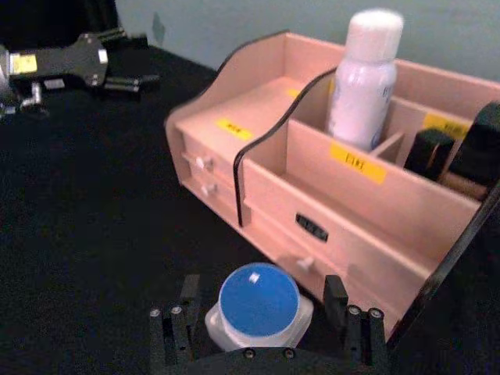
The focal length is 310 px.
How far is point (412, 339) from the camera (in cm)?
23.3
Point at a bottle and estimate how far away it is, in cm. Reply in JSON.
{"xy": [365, 76], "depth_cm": 21.9}
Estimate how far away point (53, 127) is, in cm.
50.1
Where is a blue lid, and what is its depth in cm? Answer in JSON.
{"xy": [259, 296], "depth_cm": 20.5}
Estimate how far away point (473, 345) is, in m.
0.226
